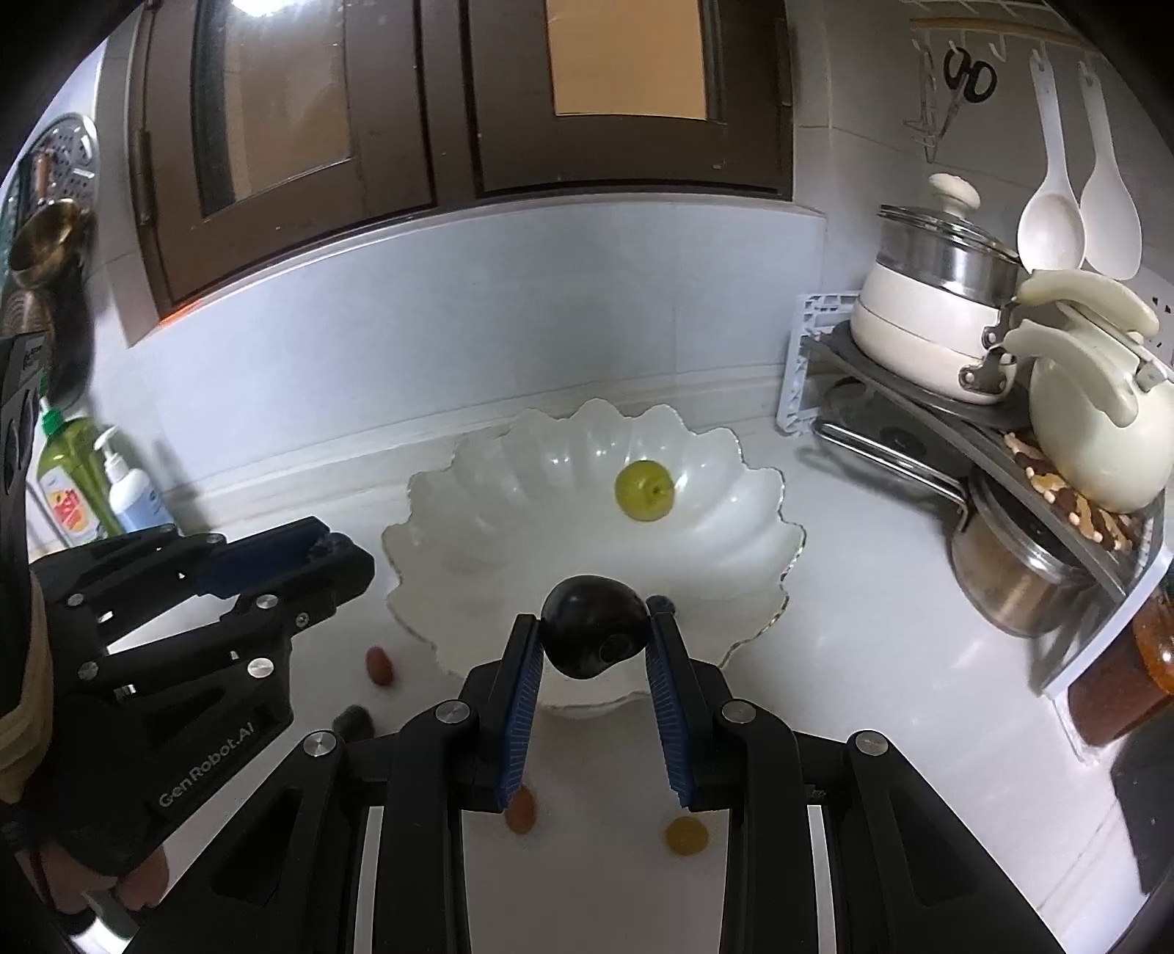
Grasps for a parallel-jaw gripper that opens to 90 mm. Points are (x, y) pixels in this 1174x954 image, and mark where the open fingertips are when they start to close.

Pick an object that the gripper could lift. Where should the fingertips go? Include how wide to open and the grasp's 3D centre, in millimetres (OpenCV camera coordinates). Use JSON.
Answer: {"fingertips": [[658, 810], [712, 864]], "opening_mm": 45, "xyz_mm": [49, 179, 191]}

